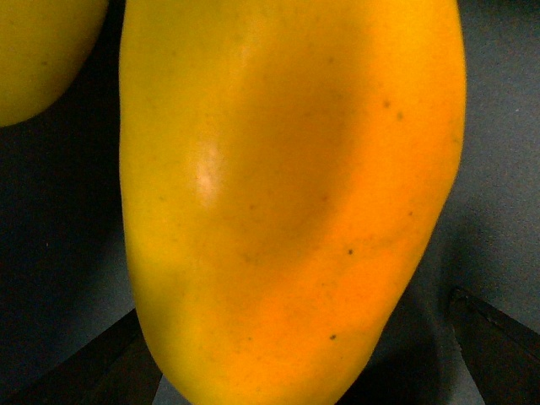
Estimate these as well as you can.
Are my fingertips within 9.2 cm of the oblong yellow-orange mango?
yes
